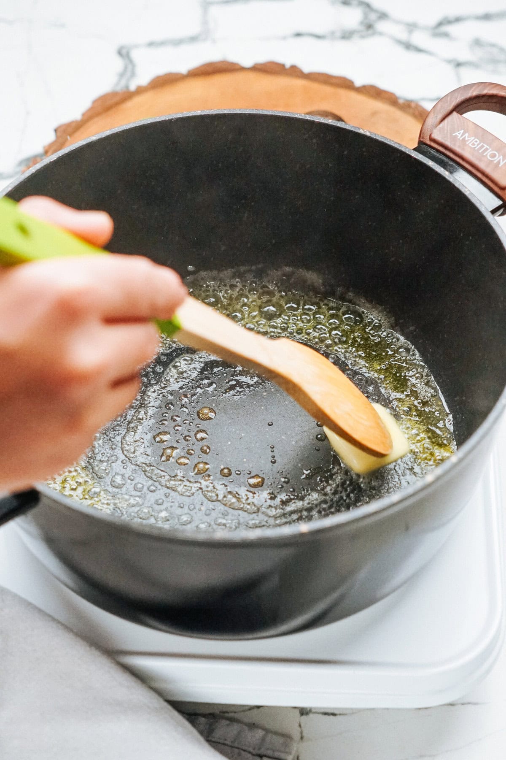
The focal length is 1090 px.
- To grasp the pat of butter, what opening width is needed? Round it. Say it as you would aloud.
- Four centimetres
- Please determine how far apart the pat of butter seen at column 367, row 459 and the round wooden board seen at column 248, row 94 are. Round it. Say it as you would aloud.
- Twenty-seven centimetres
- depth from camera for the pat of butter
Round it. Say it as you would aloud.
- Fifty-five centimetres
